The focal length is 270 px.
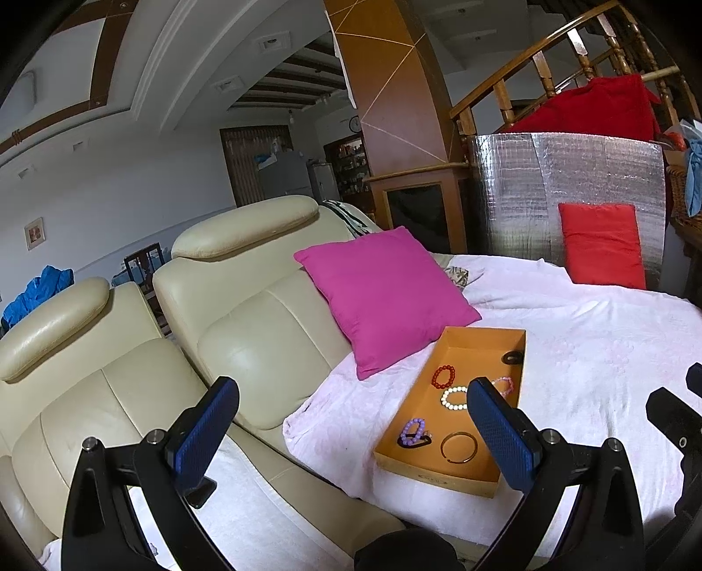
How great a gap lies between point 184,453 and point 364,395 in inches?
21.01

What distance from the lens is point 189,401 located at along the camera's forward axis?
1.745 feet

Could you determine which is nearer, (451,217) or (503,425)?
(503,425)

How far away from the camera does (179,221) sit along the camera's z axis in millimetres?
3251

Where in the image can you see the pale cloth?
(592, 334)

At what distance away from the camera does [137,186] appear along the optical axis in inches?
103.37

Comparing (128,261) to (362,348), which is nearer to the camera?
(362,348)

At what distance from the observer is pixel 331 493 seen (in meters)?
0.384

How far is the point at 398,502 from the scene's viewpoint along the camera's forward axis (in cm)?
34.6

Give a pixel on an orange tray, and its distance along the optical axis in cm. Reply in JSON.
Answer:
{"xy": [471, 350], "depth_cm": 59.0}

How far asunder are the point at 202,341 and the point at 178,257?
270 millimetres

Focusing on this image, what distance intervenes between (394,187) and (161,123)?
376.9cm

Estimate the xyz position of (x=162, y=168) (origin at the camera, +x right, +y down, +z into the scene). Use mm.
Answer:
(-2737, -1953, 2877)

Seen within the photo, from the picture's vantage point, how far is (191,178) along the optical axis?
3.269 m

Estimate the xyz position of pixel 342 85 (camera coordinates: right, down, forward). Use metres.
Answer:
(-0.132, -3.638, 3.481)

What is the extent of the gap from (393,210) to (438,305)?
2.234 ft

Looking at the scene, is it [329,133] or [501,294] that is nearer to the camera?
[501,294]

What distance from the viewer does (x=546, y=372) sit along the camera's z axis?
44.7 cm

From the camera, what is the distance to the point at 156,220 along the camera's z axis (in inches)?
116.54
